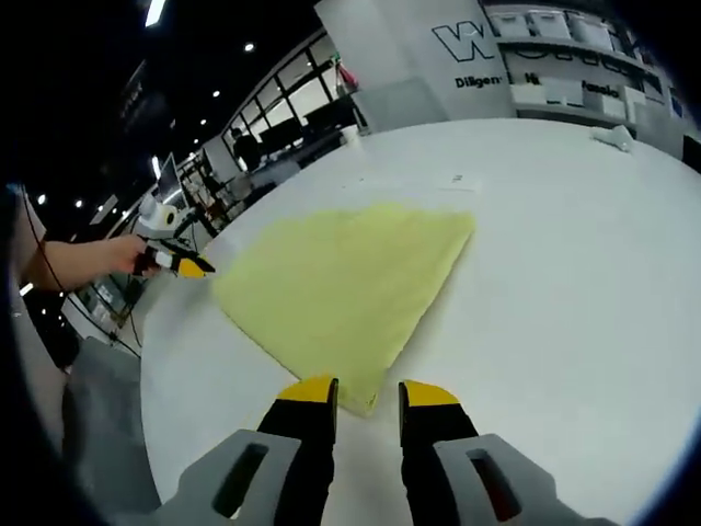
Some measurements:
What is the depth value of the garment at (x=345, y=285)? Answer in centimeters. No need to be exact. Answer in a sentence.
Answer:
That's 21 cm.
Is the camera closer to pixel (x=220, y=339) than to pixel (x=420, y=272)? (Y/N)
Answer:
N
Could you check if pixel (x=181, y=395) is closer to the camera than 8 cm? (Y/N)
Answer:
N
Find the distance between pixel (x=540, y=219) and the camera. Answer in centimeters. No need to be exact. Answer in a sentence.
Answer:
The depth is 18 cm.
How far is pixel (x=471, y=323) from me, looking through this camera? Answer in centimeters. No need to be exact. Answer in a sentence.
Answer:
It's about 14 cm away.
